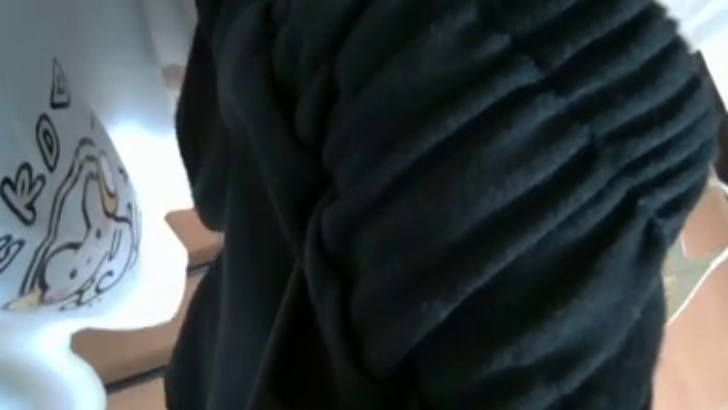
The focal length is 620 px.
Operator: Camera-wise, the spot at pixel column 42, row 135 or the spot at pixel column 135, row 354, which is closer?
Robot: The spot at pixel column 42, row 135
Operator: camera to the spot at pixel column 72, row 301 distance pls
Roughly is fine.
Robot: ~19 inches
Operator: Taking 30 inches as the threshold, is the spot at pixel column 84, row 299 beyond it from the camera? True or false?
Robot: False
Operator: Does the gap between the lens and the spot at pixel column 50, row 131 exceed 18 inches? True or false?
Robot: False
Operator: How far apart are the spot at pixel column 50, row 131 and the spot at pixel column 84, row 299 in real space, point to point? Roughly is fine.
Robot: ~8 inches
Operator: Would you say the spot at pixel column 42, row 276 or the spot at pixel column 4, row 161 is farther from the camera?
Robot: The spot at pixel column 42, row 276
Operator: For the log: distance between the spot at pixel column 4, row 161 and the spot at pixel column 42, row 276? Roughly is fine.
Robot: ~5 inches
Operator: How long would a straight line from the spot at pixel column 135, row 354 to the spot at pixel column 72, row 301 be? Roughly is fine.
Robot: ~26 inches
